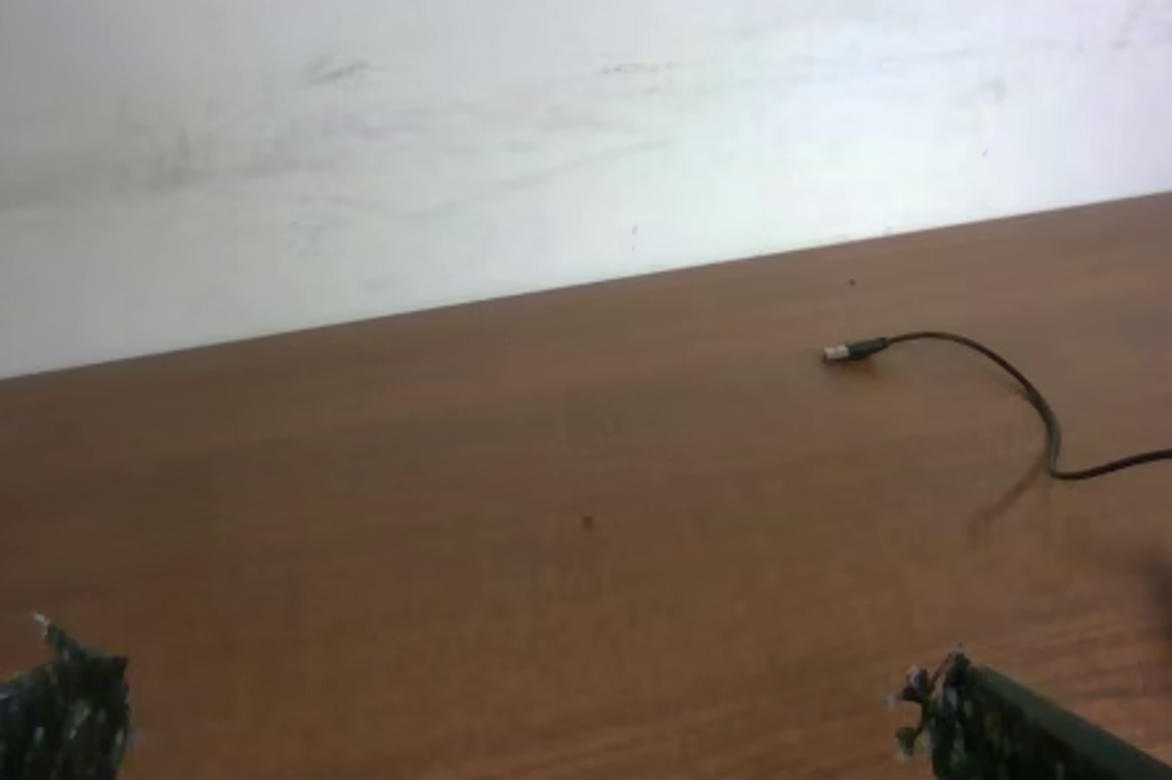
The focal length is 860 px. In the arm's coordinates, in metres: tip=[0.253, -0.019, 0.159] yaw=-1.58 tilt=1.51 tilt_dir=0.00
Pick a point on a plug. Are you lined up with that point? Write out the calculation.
Plug: at (849, 351)
Going straight down, the gripper lands: below the image
Offset right in the image ≈ 0.154 m
Offset up in the image ≈ 0.380 m
Image right, in the arm's axes = (cos(yaw), sin(yaw)) = (cos(-1.58), sin(-1.58)) = (-0.009, -1.000)
Image up, in the arm's axes = (-sin(yaw), cos(yaw)) = (1.000, -0.009)
Move = offset right × image right + offset up × image up = 0.154 × (-0.009, -1.000) + 0.380 × (1.000, -0.009) = (0.379, -0.157) m
Goal = tip + move = (0.253, -0.019) + (0.379, -0.157) = (0.632, -0.176) m
Distance to move = √(0.379² + (-0.157)²) = 0.410 m
Lined up (within 0.02 m)? 0.410 ≥ 0.02, so no
